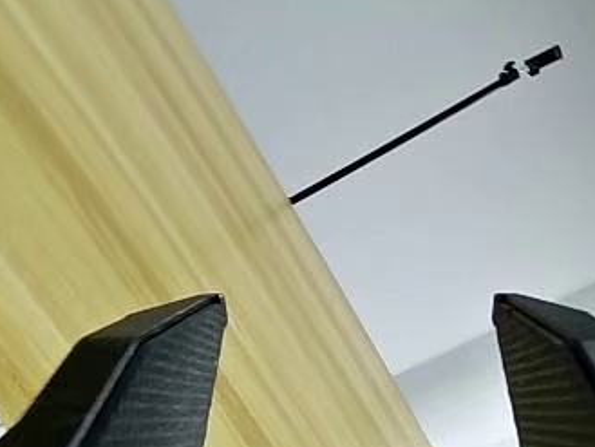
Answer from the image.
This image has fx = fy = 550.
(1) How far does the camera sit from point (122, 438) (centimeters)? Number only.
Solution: 6.8
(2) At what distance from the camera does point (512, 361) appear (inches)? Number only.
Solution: 3.7
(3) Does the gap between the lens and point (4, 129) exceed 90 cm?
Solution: No
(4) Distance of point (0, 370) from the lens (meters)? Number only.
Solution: 0.265
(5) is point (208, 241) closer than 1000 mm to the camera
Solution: Yes
